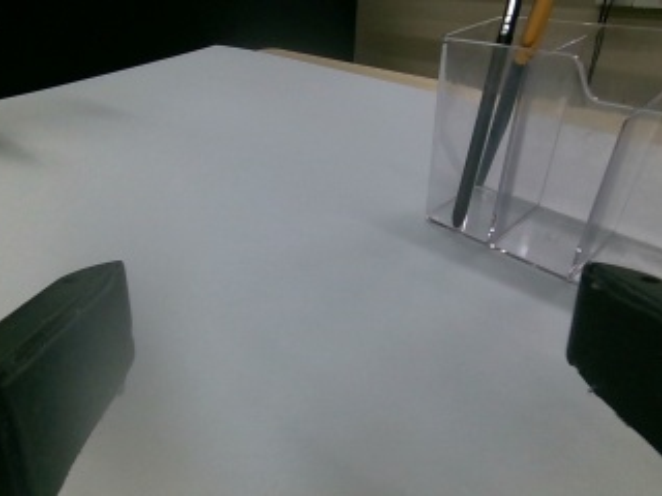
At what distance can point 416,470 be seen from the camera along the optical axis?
0.15m

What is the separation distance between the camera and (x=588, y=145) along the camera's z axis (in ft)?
0.60

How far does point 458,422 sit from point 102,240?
0.22 m

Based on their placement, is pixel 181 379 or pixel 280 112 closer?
pixel 181 379

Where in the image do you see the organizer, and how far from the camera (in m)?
(584, 156), 0.186 m

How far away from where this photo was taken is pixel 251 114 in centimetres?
42.2

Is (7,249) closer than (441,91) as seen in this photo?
No

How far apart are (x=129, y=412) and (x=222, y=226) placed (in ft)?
0.42

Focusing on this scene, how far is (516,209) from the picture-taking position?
219 mm

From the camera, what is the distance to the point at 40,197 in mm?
308

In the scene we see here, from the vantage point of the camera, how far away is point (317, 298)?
21.4 centimetres

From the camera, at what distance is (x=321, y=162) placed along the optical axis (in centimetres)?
33.1

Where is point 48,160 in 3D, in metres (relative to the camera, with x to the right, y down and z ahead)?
(-0.235, -0.073, 0.359)

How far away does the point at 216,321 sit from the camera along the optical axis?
8.02 inches

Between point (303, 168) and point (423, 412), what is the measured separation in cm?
20.8

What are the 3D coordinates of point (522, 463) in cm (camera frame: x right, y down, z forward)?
(6.1, 6.9, 14.7)

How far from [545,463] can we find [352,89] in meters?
0.40
